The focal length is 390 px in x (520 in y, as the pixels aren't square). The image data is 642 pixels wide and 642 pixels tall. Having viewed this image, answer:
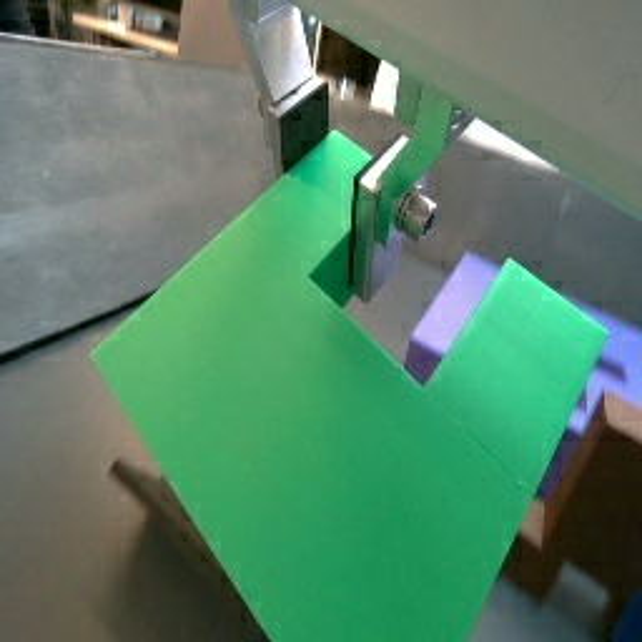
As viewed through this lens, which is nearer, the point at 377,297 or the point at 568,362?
the point at 568,362

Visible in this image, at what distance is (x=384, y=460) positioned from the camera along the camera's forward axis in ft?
0.29

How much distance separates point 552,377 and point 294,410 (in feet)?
0.22

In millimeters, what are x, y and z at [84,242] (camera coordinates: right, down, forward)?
(-202, -52, 342)

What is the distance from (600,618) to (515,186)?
421 mm

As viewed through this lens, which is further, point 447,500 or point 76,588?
point 76,588

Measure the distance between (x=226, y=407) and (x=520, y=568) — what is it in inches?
8.72

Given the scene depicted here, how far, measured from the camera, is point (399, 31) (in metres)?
0.07

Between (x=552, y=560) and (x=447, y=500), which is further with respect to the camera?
(x=552, y=560)

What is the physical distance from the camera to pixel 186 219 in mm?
434

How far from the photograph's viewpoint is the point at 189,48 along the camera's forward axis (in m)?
1.70

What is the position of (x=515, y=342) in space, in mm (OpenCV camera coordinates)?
(54, 4, 104)

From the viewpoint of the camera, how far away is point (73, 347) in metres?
0.31

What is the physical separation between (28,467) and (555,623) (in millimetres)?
316

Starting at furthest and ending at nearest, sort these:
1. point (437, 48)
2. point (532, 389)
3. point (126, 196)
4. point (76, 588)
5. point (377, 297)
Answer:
point (377, 297) > point (126, 196) > point (76, 588) > point (532, 389) > point (437, 48)

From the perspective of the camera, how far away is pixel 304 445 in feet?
0.30

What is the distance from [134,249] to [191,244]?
0.223 feet

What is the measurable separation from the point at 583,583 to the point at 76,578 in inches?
11.72

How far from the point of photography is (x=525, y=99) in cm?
6.4

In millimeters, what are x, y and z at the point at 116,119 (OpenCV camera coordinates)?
(-205, -157, 403)

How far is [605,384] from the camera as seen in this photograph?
326mm

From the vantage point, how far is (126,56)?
43.4cm

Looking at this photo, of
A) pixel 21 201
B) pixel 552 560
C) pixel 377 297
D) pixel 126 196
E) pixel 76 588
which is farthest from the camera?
pixel 377 297
